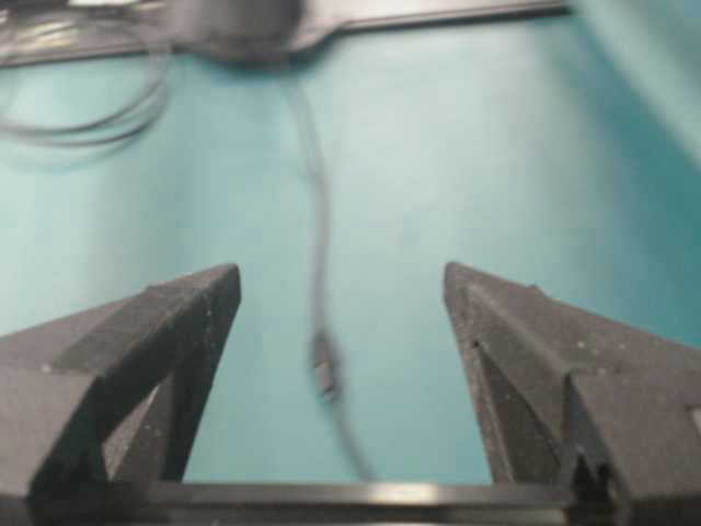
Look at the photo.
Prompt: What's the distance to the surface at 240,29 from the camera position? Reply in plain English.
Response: Maybe 50.4cm.

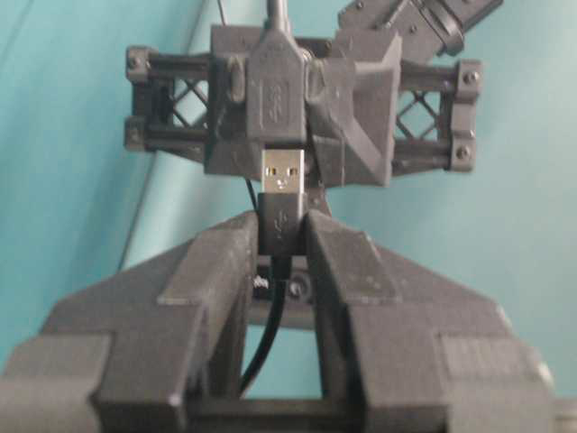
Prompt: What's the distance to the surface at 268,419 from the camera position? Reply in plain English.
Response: Maybe 7.2cm.

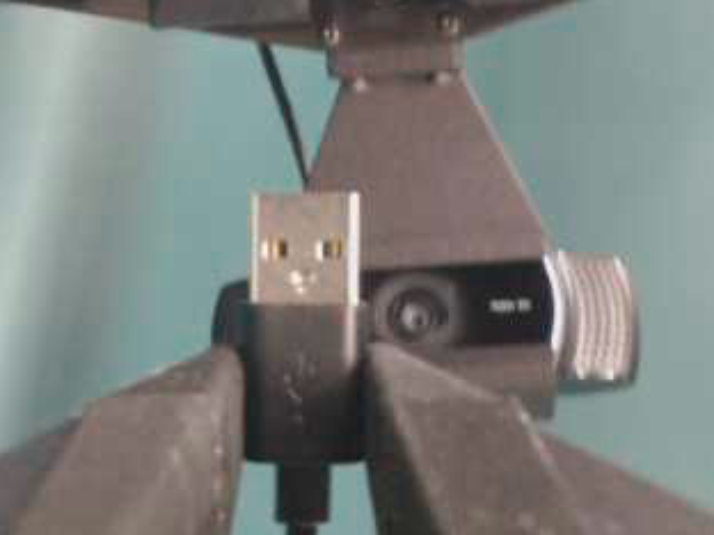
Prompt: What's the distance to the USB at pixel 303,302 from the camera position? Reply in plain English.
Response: Maybe 15.9cm.

